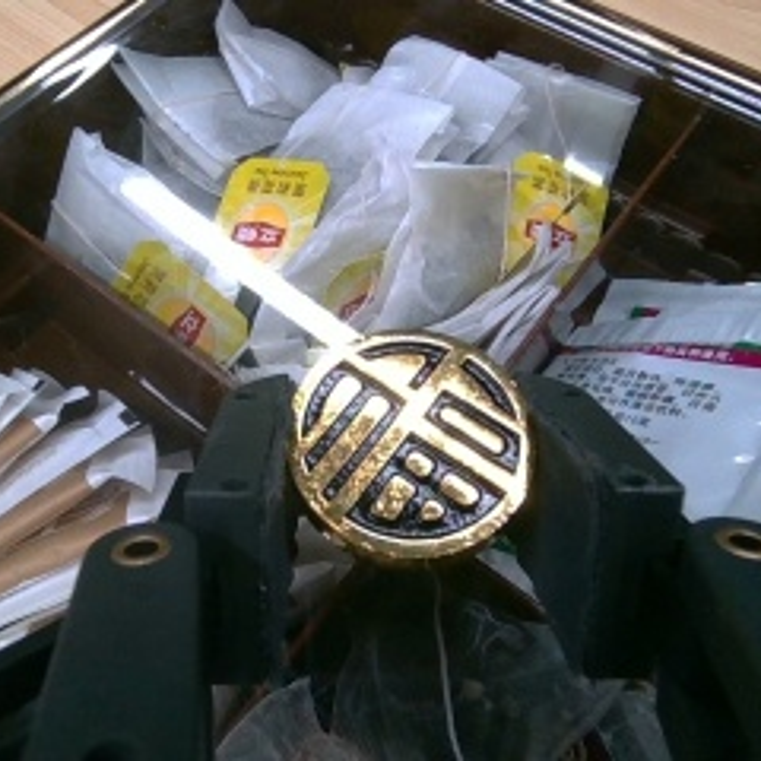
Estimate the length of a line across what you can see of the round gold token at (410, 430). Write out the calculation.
Actual size ≈ 3.1 cm
Edges: (410, 334), (410, 562)
Apparent size = 562 - 334 = 228 px
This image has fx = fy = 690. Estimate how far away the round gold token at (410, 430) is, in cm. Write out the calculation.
Depth = focal length · actual size / apparent size = 690 · 3.1 / 228 = 9.4 cm
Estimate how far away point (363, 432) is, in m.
0.090
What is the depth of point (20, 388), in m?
0.149
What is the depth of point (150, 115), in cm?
17.1
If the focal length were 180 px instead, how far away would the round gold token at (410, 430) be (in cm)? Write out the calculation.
Depth = focal length · actual size / apparent size = 180 · 3.1 / 228 = 2.4 cm
